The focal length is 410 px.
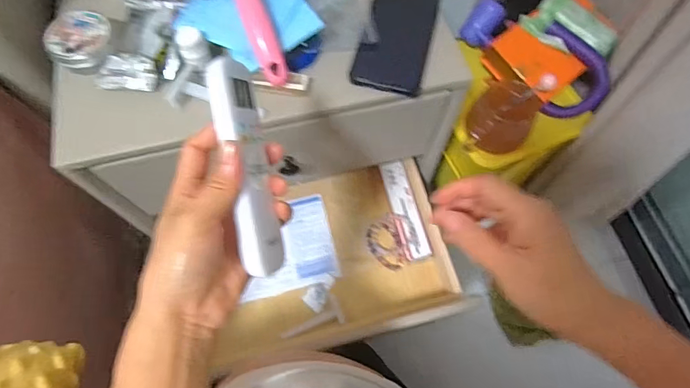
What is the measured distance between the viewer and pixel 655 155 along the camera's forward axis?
0.591m

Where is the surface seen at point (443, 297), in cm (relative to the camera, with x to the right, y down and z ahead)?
(14.6, 15.3, 60.9)

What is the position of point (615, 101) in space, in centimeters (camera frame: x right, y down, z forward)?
(38.0, -13.0, 57.0)

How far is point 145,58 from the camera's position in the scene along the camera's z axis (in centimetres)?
43.2

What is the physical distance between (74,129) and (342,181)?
1.272ft

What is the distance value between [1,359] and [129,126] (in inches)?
9.86

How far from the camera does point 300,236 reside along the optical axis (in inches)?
26.26

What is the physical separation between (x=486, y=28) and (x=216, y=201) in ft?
1.931

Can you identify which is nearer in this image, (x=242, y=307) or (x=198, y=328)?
(x=198, y=328)

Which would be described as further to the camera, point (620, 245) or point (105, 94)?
point (620, 245)

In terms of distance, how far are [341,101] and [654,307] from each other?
0.749 meters

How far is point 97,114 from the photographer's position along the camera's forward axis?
455mm

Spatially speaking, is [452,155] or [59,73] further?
[452,155]

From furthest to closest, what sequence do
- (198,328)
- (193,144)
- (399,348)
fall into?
1. (399,348)
2. (193,144)
3. (198,328)

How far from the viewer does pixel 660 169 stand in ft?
2.018

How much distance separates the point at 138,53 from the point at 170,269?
299 millimetres

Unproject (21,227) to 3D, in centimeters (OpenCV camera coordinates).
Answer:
(-37.2, 3.9, 48.5)

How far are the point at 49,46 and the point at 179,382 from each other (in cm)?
39.3

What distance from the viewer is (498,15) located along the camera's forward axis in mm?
664

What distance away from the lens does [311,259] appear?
0.650 m

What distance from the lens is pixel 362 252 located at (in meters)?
0.648

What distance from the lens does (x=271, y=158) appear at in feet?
0.982

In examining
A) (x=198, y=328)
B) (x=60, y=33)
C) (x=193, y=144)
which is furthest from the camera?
(x=60, y=33)
